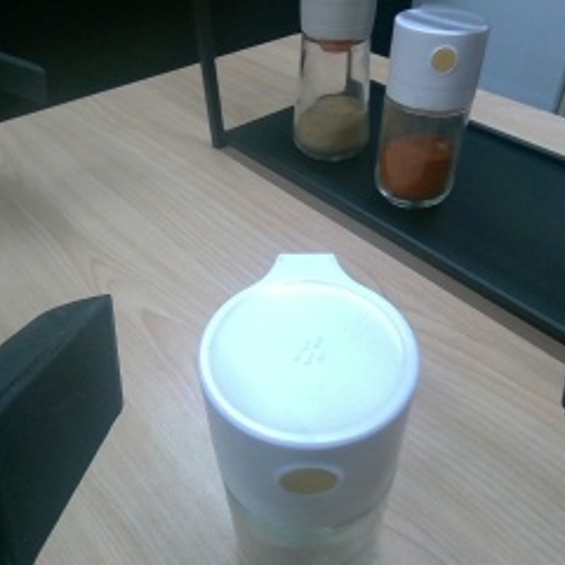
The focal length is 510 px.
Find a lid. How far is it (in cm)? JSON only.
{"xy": [439, 31], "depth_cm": 31.4}
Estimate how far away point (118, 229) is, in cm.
43.0
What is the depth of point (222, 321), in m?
0.162
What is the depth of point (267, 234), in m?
0.417
